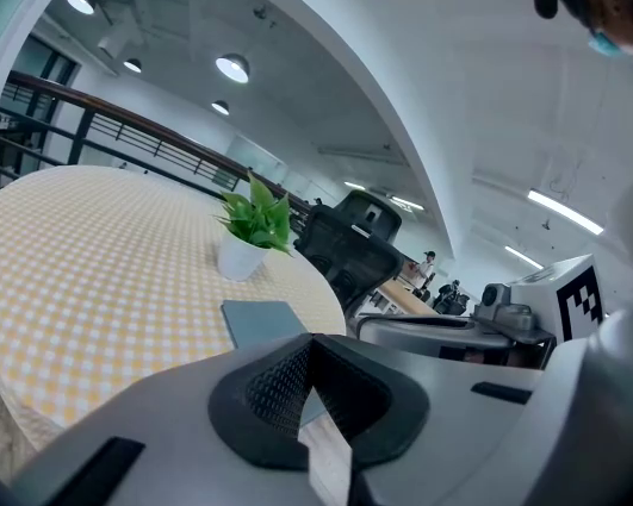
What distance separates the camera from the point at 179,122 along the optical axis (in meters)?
3.302

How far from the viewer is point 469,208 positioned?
363.7 centimetres

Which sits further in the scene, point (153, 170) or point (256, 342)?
point (153, 170)

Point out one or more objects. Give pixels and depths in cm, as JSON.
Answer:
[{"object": "notebook", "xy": [265, 322], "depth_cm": 29.4}]

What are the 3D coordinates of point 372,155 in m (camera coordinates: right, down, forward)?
(1.352, -2.326, 3.865)

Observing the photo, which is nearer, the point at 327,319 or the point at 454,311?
the point at 327,319

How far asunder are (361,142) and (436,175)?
2.167 metres

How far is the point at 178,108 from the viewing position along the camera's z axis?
310.1 centimetres

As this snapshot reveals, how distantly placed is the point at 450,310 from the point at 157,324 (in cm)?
366.4

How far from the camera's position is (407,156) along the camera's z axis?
187.2 cm

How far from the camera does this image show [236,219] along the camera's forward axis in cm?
30.6

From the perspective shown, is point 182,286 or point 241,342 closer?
point 241,342

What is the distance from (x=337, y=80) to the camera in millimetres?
2087

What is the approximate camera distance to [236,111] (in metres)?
3.632

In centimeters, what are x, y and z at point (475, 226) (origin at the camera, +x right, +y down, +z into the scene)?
(459.6, -70.9, 423.2)

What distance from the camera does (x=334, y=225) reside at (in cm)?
83.6

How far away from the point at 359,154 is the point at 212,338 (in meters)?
4.801

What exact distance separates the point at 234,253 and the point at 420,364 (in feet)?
1.116
